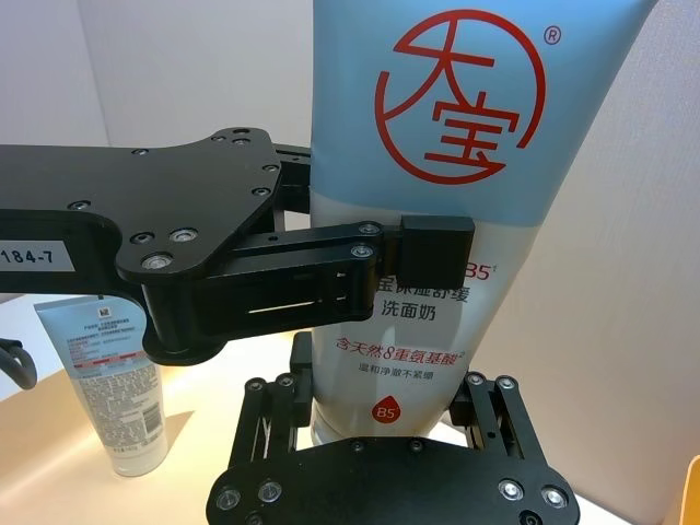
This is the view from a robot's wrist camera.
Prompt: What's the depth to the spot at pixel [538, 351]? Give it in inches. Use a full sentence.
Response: In this image, the depth of the spot at pixel [538, 351] is roughly 13.8 inches.

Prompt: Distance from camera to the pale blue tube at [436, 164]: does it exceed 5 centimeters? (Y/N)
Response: Y.

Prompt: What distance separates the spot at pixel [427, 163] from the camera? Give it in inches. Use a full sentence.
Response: The spot at pixel [427, 163] sits 4.2 inches from the camera.

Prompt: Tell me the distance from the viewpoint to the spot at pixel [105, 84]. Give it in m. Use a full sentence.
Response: The distance between the lens and the spot at pixel [105, 84] is 0.600 meters.

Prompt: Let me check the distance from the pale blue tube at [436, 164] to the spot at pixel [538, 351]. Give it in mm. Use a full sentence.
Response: The Euclidean distance from the pale blue tube at [436, 164] to the spot at pixel [538, 351] measures 294 millimeters.

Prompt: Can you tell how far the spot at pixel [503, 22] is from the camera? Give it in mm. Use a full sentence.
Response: The camera is separated from the spot at pixel [503, 22] by 88 millimeters.

